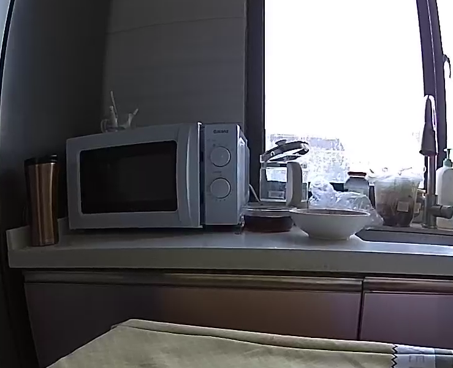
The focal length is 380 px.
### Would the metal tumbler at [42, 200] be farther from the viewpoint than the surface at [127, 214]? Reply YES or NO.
NO.

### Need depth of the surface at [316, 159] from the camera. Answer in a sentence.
The camera is 127.3 cm from the surface at [316, 159].

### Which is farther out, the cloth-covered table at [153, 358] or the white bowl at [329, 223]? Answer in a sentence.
The white bowl sits farther back.

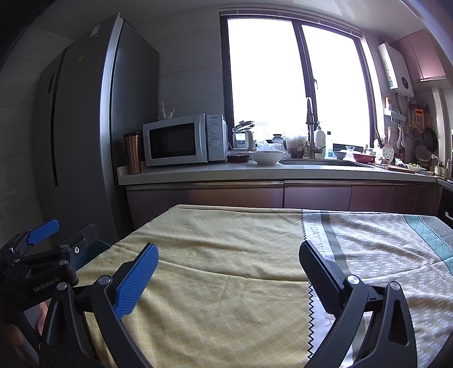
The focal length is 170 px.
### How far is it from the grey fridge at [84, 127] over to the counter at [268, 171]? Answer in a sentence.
They're about 85.4 cm apart.

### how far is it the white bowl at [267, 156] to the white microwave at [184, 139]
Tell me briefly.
roughly 41.4 cm

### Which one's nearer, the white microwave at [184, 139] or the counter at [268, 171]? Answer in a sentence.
The counter is closer.

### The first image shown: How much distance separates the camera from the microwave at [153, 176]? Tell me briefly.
Maybe 88.2 cm.

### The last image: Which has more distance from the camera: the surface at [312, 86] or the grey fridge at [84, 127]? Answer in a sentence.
The surface at [312, 86] sits farther back.

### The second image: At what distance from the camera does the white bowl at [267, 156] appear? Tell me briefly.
About 76.3 cm from the camera.

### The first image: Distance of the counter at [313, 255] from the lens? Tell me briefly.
Looks like 65.2 cm.

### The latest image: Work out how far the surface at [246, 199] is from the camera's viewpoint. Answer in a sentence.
I'd say 69.0 cm.

